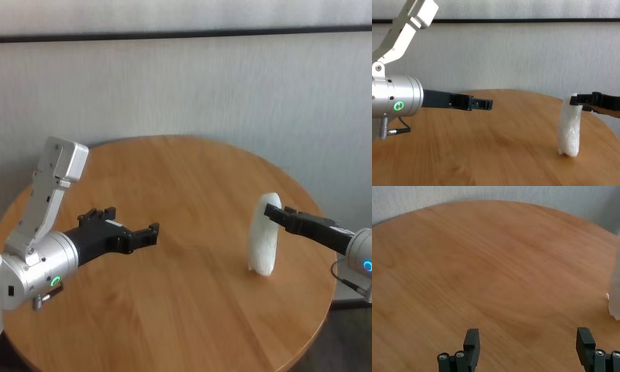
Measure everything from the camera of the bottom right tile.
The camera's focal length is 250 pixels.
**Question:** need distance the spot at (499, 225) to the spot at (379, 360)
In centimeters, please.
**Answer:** 30.3 centimeters

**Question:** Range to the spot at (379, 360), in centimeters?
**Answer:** 30.4 centimeters

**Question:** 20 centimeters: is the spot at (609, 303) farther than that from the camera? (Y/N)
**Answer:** Y

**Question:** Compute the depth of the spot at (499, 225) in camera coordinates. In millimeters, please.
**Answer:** 483 millimeters

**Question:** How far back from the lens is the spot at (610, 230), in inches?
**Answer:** 44.3 inches

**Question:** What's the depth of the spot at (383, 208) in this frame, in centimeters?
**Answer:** 46.5 centimeters

